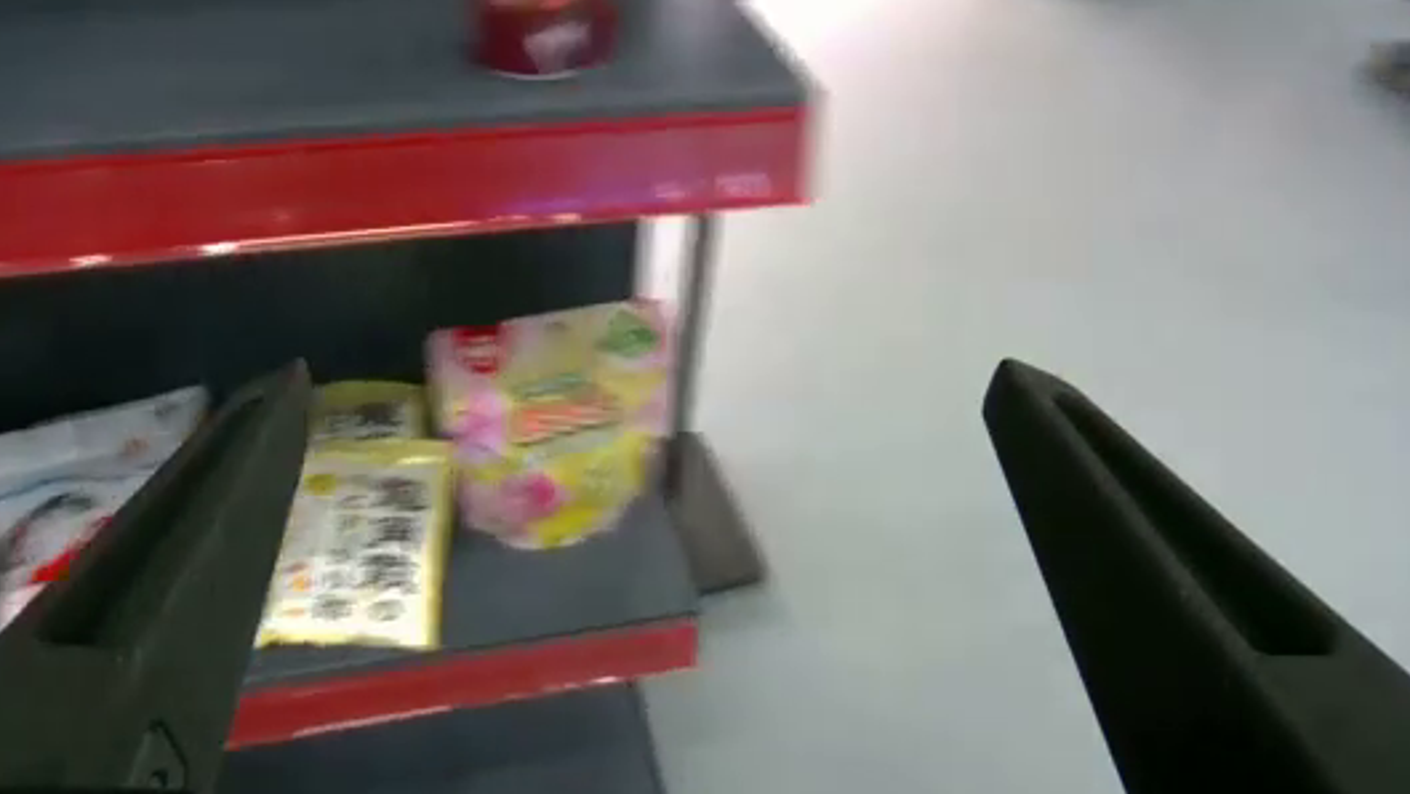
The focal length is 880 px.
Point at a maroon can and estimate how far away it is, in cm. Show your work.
Location: (537, 49)
Endpoints: (475, 9), (614, 9)
Span in the image = 614 - 475 = 139 px
Real span ≈ 5.7 cm
Depth = focal length * real span / span in the image = 880 * 5.7 / 139 = 36.1 cm
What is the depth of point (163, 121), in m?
0.334
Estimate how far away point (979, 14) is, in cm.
277.2
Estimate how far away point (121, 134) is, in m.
0.325
